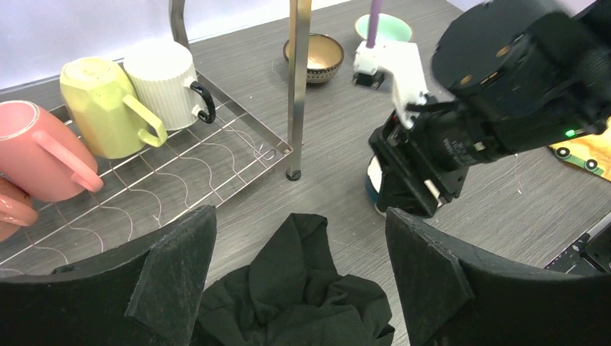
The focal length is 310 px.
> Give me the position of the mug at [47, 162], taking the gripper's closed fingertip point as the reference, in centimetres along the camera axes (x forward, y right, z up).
(18.3, -27.6, 3.1)
